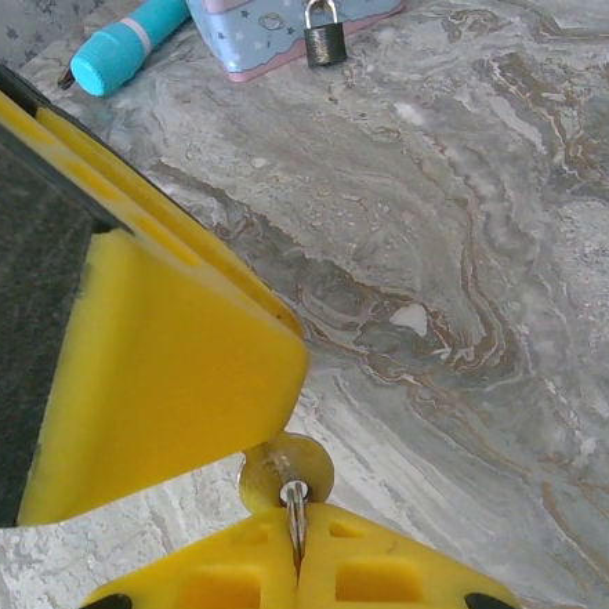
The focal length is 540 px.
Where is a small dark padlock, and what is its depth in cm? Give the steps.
Position in the image: (325, 42)
Edge pixels: (303, 34), (343, 29)
Size in pixels = sqrt((343 - 303)^2 + (34 - 29)^2) = 40 px
Real size: about 3.2 cm
Distance from the camera = focal length * real size / size in pixels = 540 * 3.2 / 40 = 43.2 cm
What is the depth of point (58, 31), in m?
0.632
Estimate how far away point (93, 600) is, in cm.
6.4
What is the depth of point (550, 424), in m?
0.247
